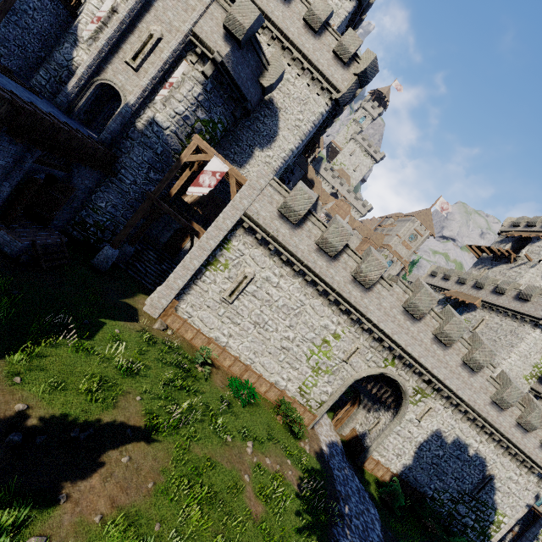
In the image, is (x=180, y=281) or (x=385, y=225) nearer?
(x=180, y=281)

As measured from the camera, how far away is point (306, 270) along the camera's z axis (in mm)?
16594

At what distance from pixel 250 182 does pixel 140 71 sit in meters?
9.54

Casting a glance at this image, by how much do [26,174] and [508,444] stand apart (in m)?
34.0

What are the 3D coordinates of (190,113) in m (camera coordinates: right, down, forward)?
(-5.12, -9.95, 17.16)

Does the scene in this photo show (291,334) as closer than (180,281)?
No

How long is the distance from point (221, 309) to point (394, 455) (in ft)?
54.7

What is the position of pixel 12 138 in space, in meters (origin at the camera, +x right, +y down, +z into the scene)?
(-9.52, -4.88, 9.97)

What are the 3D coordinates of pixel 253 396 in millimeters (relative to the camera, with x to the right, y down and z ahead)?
(-1089, 7889, 17000)

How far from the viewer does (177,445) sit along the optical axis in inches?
395

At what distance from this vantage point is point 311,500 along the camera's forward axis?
41.1ft

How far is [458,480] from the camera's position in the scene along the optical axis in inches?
819

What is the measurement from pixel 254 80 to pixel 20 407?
2026 centimetres

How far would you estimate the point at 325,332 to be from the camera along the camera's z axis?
17.8m

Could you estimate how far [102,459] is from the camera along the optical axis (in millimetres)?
7859

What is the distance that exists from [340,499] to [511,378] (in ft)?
49.0

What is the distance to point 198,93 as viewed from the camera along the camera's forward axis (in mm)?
16797

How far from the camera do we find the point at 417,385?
1905 centimetres

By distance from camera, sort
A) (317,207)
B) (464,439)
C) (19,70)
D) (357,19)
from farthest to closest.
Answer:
(317,207)
(357,19)
(464,439)
(19,70)

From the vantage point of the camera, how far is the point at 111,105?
1830 centimetres

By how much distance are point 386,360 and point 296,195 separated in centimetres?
1263

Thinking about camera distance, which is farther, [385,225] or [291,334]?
[385,225]

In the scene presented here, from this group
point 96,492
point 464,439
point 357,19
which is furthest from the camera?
point 357,19
